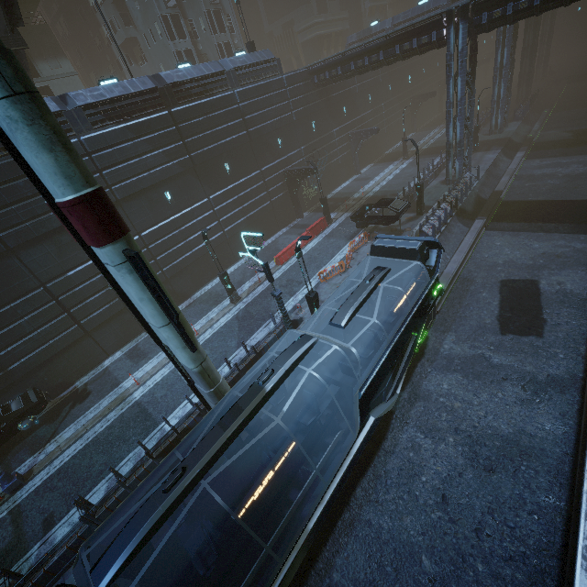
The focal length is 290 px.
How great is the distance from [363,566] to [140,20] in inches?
1885

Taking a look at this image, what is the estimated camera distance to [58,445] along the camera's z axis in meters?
14.7

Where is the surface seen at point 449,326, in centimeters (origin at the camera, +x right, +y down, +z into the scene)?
(802, 167, 1505)

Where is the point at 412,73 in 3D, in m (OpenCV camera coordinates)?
(17.62, -32.58, 43.53)

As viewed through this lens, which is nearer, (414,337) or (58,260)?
(414,337)

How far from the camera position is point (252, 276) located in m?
23.1

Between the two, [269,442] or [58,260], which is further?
[58,260]

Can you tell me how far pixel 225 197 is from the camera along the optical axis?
78.2 ft

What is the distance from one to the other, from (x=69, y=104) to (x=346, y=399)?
2113cm

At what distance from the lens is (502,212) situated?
73.3 ft

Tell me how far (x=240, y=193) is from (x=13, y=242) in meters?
15.3

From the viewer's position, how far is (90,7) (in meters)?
35.6

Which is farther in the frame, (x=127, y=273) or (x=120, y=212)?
(x=120, y=212)

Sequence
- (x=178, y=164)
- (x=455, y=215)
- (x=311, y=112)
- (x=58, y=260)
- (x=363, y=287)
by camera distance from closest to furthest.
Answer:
(x=363, y=287), (x=58, y=260), (x=178, y=164), (x=455, y=215), (x=311, y=112)

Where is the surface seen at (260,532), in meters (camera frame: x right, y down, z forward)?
(-0.79, 5.82, 7.15)

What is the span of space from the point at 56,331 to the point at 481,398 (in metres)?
22.1

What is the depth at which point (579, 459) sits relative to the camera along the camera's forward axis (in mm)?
9148

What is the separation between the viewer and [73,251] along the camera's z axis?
17250 mm

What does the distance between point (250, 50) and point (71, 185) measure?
92.5 feet

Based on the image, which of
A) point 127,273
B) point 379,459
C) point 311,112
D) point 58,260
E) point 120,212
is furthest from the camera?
point 311,112

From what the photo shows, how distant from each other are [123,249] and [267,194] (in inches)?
858

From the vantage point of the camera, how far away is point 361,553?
900cm

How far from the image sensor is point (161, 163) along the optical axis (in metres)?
19.8
